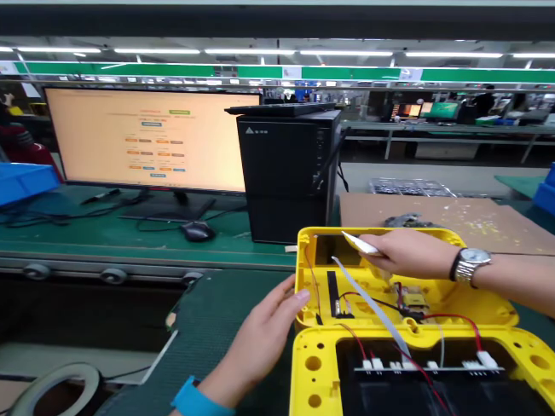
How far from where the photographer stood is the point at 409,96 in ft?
12.389

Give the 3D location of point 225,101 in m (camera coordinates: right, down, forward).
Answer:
(-0.118, -0.326, 0.615)

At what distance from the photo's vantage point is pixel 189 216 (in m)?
0.785

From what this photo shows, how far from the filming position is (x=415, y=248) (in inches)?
12.02

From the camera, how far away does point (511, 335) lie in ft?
0.805

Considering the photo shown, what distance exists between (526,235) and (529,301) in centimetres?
49.9

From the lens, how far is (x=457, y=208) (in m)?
0.738

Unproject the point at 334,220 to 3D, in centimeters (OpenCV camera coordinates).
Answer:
(15.5, 4.3, 70.4)

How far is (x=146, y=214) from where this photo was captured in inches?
31.52

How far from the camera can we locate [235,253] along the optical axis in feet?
2.001

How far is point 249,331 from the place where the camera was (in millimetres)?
285

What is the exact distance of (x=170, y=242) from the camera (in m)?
0.660

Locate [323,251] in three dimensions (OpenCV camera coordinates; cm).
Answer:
(9.2, 11.2, 52.4)

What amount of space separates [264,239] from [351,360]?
1.244ft

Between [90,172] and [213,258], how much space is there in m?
0.484

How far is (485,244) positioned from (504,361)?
1.314 feet
